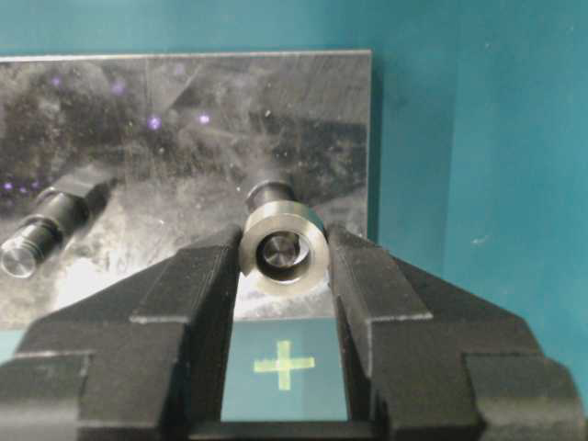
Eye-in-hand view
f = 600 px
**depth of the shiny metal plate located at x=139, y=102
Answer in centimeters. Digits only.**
19.8

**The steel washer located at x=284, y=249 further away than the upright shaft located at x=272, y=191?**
No

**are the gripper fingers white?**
No, they're black.

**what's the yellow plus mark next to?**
the metal plate

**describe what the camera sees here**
A black two-finger gripper holds a metal ring over a post on a shiny metal plate, with a second threaded post to the left and a teal surface underneath.

